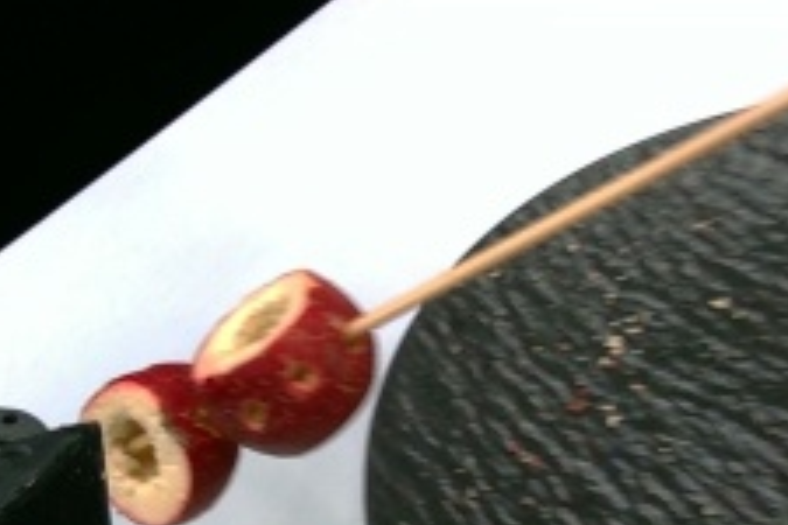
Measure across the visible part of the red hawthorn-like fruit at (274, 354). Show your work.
Actual size ~ 3.0 cm
Edge pixels: (231, 311), (342, 422)
Size in the image = sqrt((342 - 231)**2 + (422 - 311)**2) = 157 px
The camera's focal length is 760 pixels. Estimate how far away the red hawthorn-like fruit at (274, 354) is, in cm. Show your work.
Depth = focal length * actual size / size in the image = 760 * 3.0 / 157 = 14.5 cm
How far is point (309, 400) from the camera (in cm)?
13.8
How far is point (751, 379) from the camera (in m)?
0.187
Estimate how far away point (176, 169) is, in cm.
41.8
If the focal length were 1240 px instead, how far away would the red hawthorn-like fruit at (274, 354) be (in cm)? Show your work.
Depth = focal length * actual size / size in the image = 1240 * 3.0 / 157 = 23.7 cm
